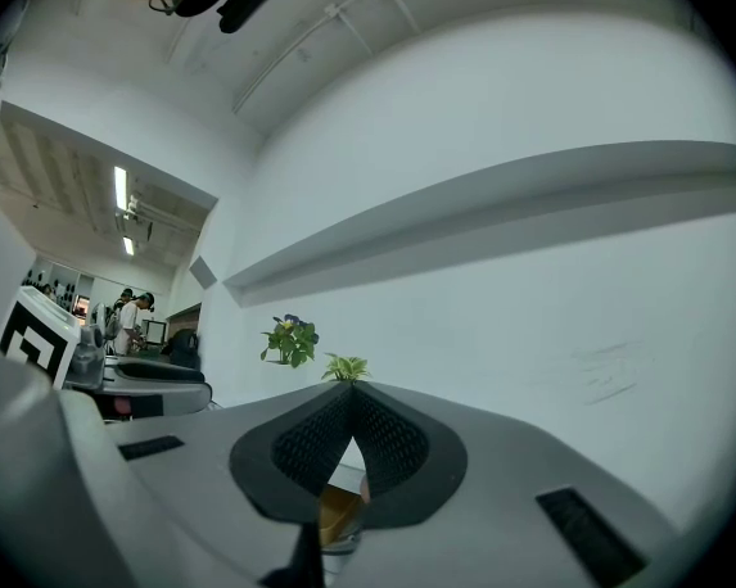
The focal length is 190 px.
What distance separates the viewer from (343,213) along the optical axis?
0.557 metres

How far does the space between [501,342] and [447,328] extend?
13.6 centimetres

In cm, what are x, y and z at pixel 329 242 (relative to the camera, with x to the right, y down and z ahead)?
(-13.8, -18.7, 67.2)

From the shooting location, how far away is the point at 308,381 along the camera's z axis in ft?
2.273

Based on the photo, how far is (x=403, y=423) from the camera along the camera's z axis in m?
0.069

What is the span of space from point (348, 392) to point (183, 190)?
1.891 metres

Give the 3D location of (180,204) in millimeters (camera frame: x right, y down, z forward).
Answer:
(-3089, -1470, 2201)

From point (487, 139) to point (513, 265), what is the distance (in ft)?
1.043

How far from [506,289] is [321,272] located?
646mm

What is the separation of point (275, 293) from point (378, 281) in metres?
0.603

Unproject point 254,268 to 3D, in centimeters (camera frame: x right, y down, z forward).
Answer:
(-57.5, -12.6, 88.9)

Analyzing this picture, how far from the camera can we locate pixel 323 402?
0.082 metres

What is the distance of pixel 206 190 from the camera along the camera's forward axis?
1.080 m

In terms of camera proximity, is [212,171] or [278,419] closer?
[278,419]

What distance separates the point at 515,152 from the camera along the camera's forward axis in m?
0.315

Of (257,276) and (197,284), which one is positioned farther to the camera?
(197,284)

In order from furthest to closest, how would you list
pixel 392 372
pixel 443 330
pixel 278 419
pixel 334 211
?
1. pixel 334 211
2. pixel 392 372
3. pixel 443 330
4. pixel 278 419

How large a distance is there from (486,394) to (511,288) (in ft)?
0.857

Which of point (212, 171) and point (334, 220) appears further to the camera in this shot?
point (212, 171)

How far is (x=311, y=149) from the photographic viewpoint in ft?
2.702

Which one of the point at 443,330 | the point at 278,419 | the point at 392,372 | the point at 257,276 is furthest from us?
the point at 257,276

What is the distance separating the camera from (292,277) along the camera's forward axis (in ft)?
2.916

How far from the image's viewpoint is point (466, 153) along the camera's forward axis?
0.379 meters
